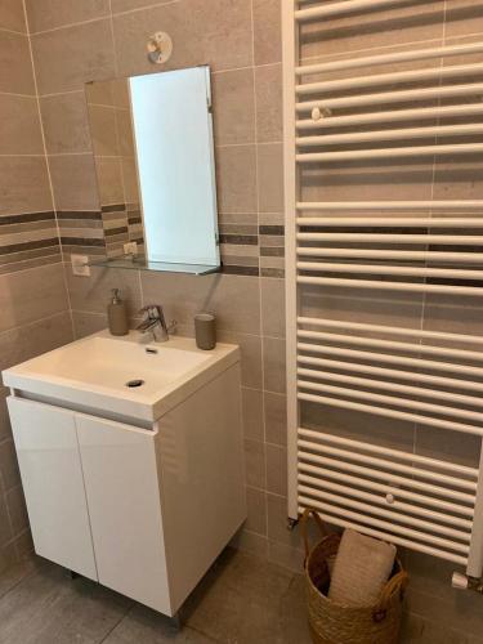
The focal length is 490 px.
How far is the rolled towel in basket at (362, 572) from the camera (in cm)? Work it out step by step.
Opposite edges: (369, 536), (347, 605)
Real size ≈ 21.5 cm
Size in pixels = sqrt((369 - 347)^2 + (605 - 536)^2) = 72 px
Distance = focal length * real size / size in pixels = 490 * 21.5 / 72 = 146.3 cm
